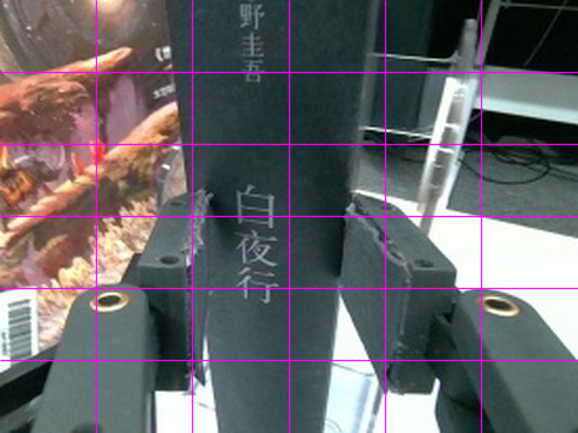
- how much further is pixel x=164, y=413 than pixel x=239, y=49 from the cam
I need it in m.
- 0.112 m.
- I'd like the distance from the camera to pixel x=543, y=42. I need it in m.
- 1.608 m.
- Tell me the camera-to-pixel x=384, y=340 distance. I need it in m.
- 0.083 m.
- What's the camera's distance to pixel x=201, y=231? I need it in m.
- 0.089 m.
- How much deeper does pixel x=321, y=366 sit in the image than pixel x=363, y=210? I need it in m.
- 0.036 m.
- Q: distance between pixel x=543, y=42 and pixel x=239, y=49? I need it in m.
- 1.827 m.
